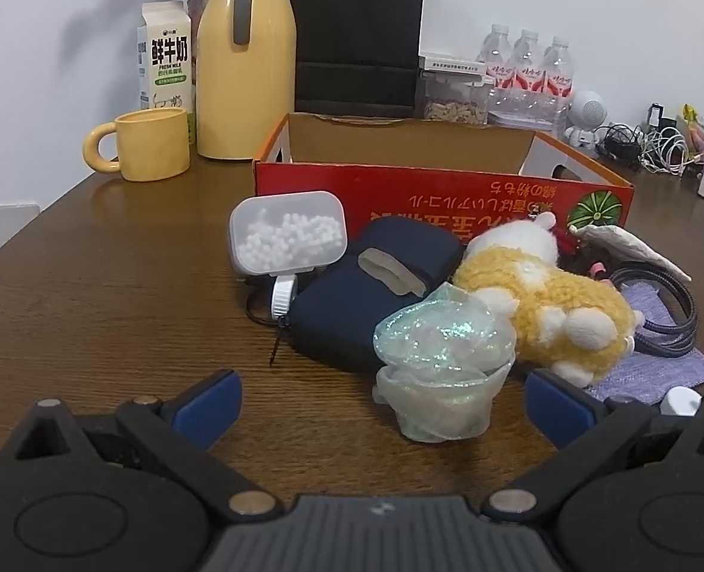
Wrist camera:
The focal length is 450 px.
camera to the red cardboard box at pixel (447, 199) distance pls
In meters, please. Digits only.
0.329
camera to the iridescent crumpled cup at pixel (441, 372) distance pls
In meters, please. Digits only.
0.172
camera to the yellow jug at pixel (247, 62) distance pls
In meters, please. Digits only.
0.494
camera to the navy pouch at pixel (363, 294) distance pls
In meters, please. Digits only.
0.245
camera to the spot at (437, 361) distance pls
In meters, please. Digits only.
0.173
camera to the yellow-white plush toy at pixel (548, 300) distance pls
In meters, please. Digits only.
0.200
